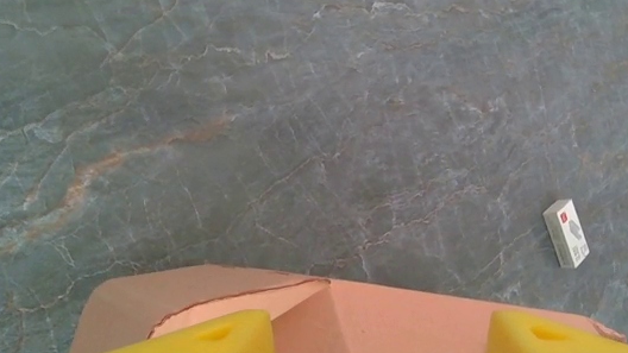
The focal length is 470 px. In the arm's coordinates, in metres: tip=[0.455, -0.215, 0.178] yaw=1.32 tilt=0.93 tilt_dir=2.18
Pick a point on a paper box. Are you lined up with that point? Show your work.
Paper box: pixel (359, 346)
Where the gripper would land if lowered straight down: (273, 311)
Offset right in the image ≈ 0.016 m
Offset up in the image ≈ -0.009 m
Image right, in the arm's axes = (cos(yaw), sin(yaw)) = (cos(1.32), sin(1.32)) = (0.248, 0.969)
Image up, in the arm's axes = (-sin(yaw), cos(yaw)) = (-0.969, 0.248)
Move = offset right * image right + offset up * image up = 0.016 * (0.248, 0.969) + (-0.009) * (-0.969, 0.248) = (0.013, 0.013) m
Target = tip + move = (0.455, -0.215) + (0.013, 0.013) = (0.468, -0.202) m
Length of the move = sqrt(0.013^2 + 0.013^2) = 0.018 m
Lined up (within 0.02 m)? 0.018 < 0.02, so yes
